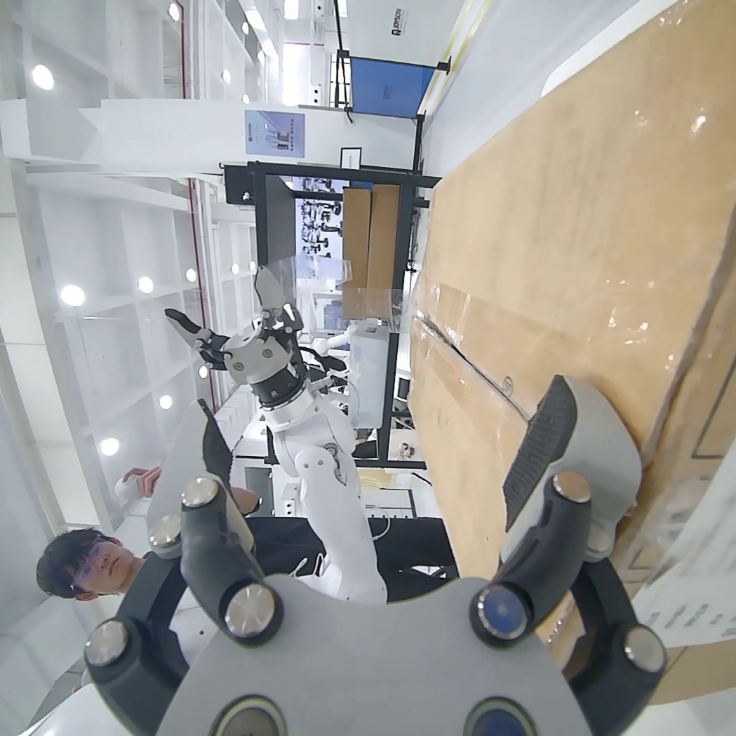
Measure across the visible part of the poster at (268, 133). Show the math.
Real size ≈ 55.4 cm
Endpoints: (245, 133), (304, 134)
Size in the image = √((304 − 245)² + (134 − 133)²) = 59 px
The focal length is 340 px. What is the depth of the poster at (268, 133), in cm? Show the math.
Depth = focal length × real size / size in the image = 340 × 55.4 / 59 = 319.3 cm
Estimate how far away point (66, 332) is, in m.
3.333
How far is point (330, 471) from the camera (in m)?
0.443
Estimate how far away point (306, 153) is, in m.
3.121
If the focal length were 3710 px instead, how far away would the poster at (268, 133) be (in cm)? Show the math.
Depth = focal length × real size / size in the image = 3710 × 55.4 / 59 = 3483.6 cm
